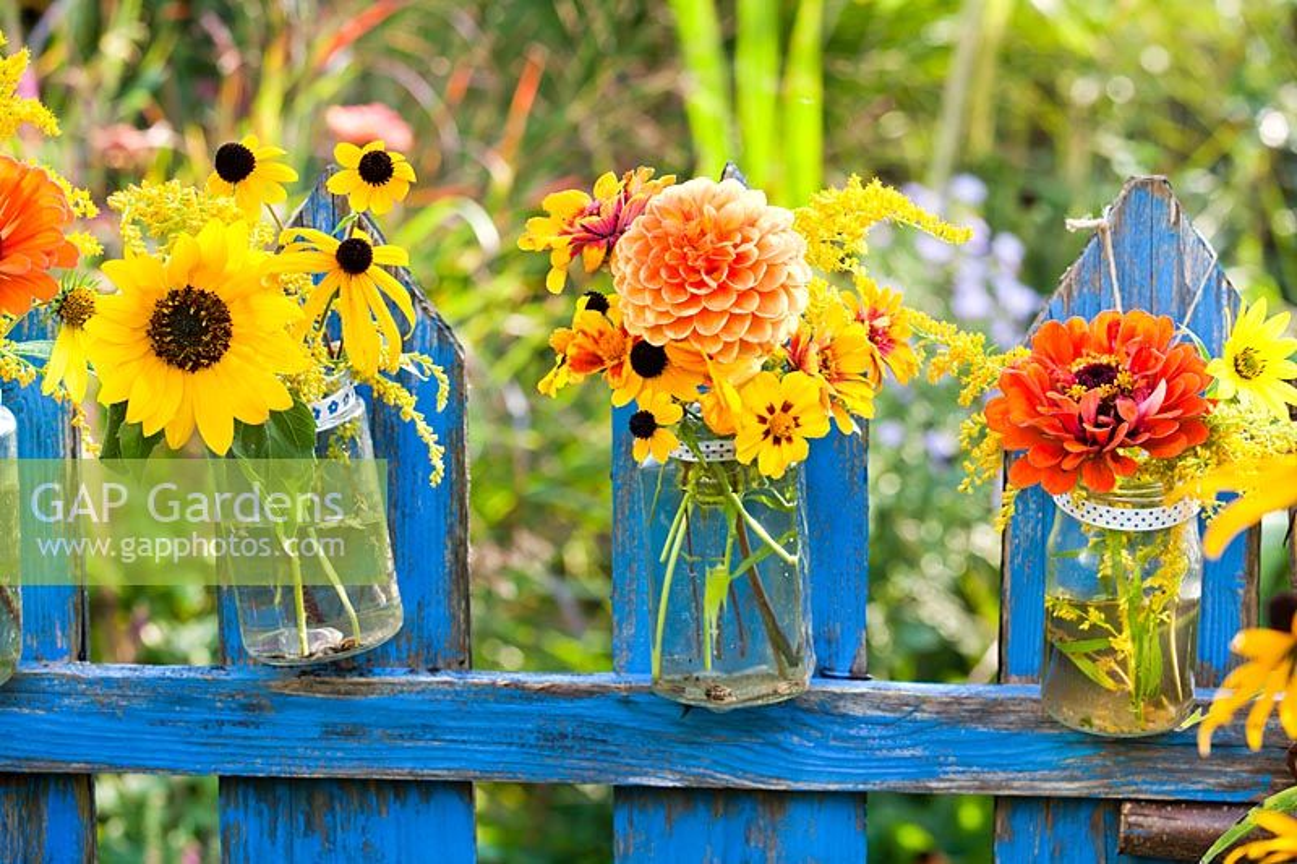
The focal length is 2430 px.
### More than 0.2 meters wide: is that true of the jar with lace trim seen at (1122, 611)?
[a] No
[b] Yes
[a]

### Out of the bouquet of flowers seen at (728, 391) and the glass jar seen at (333, 602), which has the greater longest dimension?
[a] the glass jar
[b] the bouquet of flowers
[b]

### Planning a pinch grasp on the yellow daisy-like flower seen at (195, 337): how wide is it?
[a] 0.25 meters
[b] 0.12 meters
[b]

### Tell me the width of the glass jar seen at (333, 602) in the real world.
[a] 0.05 meters
[b] 0.09 meters
[c] 0.03 meters
[b]

### Can u tell how long the jar with lace trim seen at (1122, 611) is
[a] 0.30 meters
[b] 0.62 meters
[c] 0.14 meters
[c]

